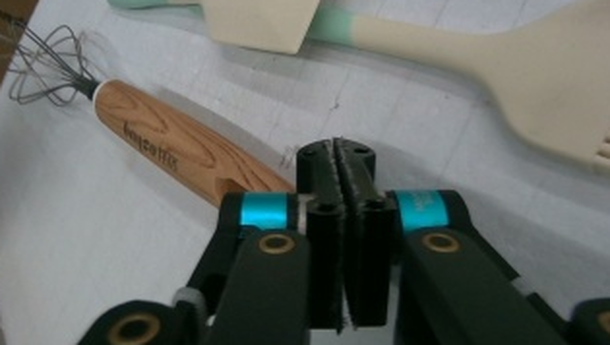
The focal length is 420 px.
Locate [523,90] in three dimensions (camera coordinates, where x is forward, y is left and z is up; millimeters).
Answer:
(82, -42, 16)

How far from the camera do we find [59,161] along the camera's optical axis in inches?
9.84

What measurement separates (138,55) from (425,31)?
169 mm

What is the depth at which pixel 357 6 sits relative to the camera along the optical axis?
0.127 metres

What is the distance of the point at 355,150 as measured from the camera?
0.096m

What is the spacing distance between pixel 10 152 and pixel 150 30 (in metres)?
0.193

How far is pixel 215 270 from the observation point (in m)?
0.069

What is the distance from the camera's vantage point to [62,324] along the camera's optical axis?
0.191 meters

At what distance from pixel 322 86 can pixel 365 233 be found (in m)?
0.068

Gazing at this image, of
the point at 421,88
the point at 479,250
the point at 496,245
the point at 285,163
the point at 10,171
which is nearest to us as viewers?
the point at 479,250

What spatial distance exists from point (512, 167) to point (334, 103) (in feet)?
0.171

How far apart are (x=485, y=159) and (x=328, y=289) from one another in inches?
1.79

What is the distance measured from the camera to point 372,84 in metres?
0.115

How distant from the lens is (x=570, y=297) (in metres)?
0.075

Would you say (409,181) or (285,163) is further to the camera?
(285,163)

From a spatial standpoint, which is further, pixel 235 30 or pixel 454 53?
pixel 235 30

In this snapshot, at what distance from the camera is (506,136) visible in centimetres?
8.9

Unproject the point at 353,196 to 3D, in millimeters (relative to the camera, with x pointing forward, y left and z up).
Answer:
(74, -8, -4)

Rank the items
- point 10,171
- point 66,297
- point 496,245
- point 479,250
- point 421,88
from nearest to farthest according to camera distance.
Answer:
point 479,250 → point 496,245 → point 421,88 → point 66,297 → point 10,171

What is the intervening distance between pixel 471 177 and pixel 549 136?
0.060 feet

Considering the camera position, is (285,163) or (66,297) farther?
(66,297)

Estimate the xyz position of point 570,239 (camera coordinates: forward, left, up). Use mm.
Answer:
(78, -48, -12)

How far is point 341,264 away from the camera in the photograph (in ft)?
0.238
